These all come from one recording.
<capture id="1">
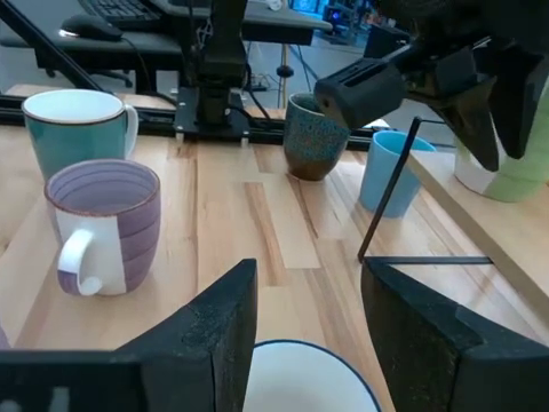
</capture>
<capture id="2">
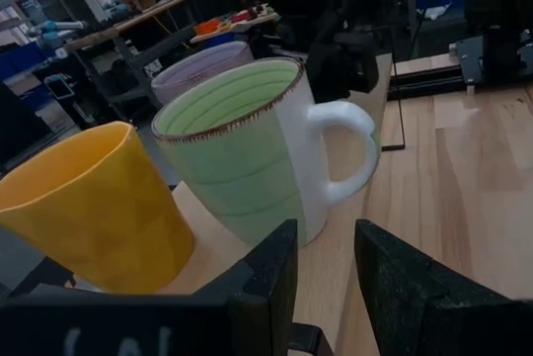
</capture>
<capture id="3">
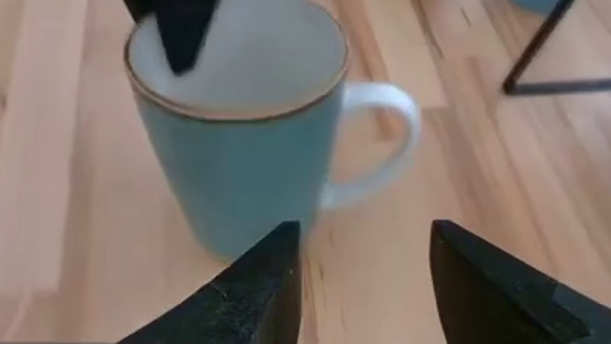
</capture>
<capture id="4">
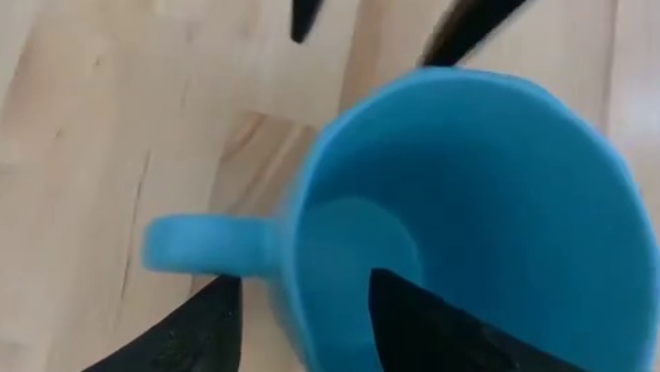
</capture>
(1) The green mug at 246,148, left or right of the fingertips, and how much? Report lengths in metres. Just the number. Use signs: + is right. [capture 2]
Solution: -0.036
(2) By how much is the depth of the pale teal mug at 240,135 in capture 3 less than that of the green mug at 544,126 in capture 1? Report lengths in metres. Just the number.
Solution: 0.059
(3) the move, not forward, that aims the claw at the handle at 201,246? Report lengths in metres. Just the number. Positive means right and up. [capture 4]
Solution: [-0.026, 0.014]
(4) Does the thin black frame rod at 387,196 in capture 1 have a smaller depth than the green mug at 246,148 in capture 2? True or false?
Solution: False.
